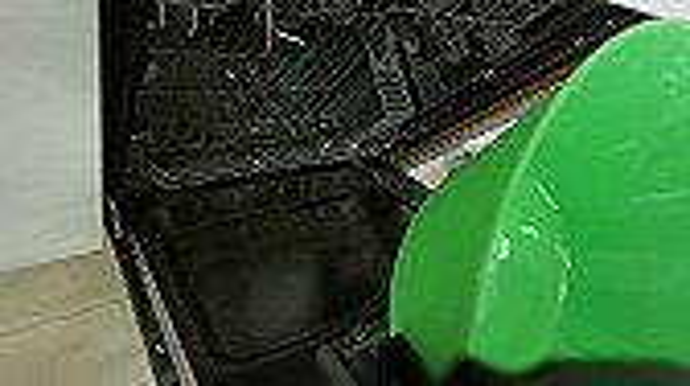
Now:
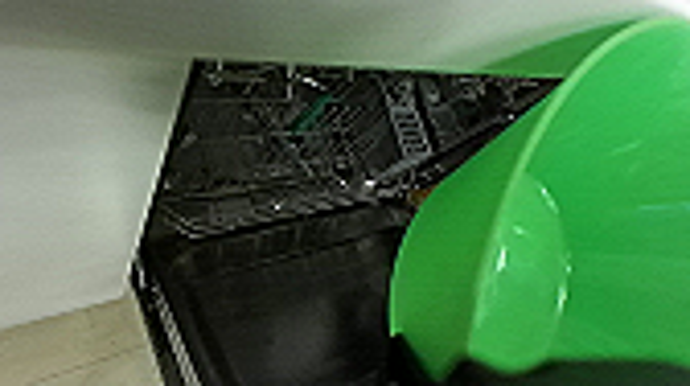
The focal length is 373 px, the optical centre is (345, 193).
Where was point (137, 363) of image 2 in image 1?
[119, 316]
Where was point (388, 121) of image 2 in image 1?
[371, 79]
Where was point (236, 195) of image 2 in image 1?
[215, 149]
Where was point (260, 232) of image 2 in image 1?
[241, 187]
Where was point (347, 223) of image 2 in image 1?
[329, 182]
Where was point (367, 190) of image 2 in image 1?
[349, 149]
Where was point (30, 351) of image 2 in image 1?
[9, 303]
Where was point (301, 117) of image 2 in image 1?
[282, 72]
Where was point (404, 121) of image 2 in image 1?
[388, 79]
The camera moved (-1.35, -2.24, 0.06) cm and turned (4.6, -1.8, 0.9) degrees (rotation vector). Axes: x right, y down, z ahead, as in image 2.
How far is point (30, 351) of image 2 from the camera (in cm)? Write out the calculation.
Same point in image 1: (9, 303)
Lens distortion: small
Without the rotation = (9, 303) rotated by (-4.6, 1.8, -0.9) degrees = (23, 338)
Shift in y = 338 - 351 = -13 px
Pixels from centre = 338 - 193 = 145 px
Depth = (focal length * move down - pixels from centre * move ahead) / shift = (373 * (-2.24) - 145 * 0.06) / (-13) = (-835.52 - 8.7) / (-13) = -844.22 / (-13) = 64.9 cm
